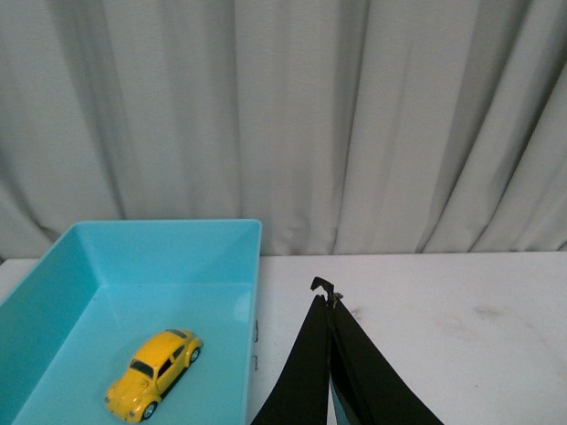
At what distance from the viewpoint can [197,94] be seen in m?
0.403

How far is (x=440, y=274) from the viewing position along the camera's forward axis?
0.530m

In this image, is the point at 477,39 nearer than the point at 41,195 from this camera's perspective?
Yes

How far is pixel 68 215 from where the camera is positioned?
49.6 centimetres

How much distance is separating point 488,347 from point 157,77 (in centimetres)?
48.2

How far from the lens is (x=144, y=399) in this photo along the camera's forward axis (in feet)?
1.064

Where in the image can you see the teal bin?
(252, 297)

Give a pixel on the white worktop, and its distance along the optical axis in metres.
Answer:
[451, 334], 0.438 metres

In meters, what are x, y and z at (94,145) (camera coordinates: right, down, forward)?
(-0.220, -0.078, 0.426)

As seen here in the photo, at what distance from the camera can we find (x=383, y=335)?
17.15 inches

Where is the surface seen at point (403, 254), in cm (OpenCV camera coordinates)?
(18.7, 6.7, 56.8)

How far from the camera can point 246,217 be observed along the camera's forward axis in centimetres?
50.2

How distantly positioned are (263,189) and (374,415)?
0.420 m

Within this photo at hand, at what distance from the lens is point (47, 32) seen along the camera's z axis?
0.359 m

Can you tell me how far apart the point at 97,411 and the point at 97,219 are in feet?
0.810

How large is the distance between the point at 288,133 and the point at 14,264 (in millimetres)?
459

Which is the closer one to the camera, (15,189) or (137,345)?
(137,345)

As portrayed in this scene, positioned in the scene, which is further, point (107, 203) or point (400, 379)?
point (107, 203)

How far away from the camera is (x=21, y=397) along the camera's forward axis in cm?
34.9
